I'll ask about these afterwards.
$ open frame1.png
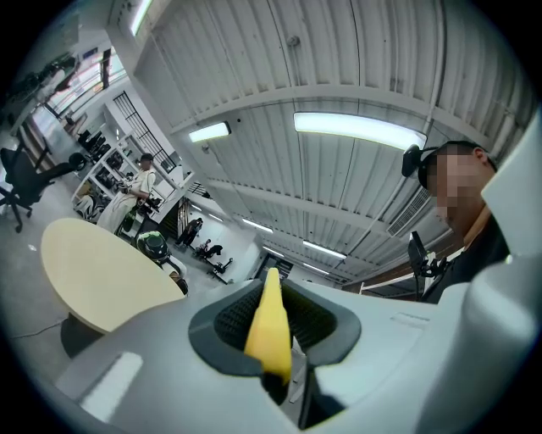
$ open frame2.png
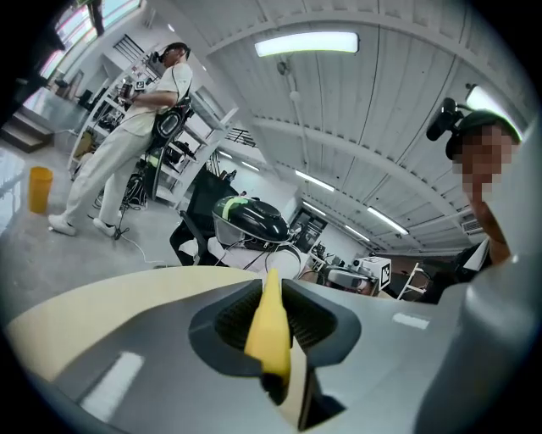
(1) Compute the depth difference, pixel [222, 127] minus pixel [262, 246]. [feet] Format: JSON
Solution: {"estimate_ft": 5.0}
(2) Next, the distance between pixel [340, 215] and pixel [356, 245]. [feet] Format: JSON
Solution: {"estimate_ft": 5.6}
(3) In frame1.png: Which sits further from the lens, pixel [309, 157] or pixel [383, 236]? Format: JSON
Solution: {"estimate": "pixel [383, 236]"}
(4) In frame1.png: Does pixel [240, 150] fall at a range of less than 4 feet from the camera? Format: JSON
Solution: {"estimate": false}
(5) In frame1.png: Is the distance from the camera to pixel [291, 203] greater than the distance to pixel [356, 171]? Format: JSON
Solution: {"estimate": true}
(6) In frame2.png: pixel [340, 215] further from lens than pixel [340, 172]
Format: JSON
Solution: {"estimate": true}
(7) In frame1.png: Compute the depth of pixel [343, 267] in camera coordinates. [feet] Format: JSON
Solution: {"estimate_ft": 14.9}
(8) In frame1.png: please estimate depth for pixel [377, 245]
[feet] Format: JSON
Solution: {"estimate_ft": 7.9}
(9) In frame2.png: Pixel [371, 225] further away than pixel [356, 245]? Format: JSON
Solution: {"estimate": false}
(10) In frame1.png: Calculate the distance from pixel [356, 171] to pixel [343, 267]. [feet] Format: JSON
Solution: {"estimate_ft": 14.5}
